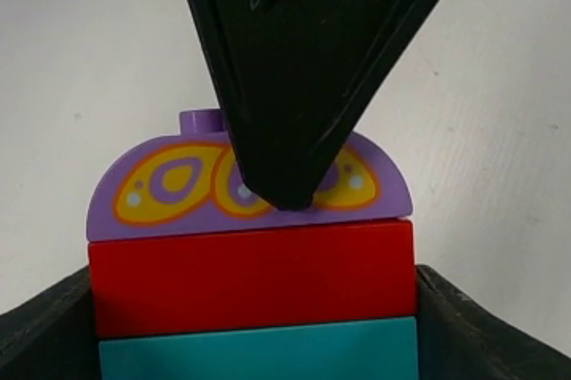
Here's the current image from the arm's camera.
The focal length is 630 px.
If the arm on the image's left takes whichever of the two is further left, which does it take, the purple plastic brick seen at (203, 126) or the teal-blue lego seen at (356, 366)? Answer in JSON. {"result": "the purple plastic brick"}
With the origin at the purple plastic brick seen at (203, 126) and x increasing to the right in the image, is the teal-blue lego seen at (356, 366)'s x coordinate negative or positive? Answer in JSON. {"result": "positive"}
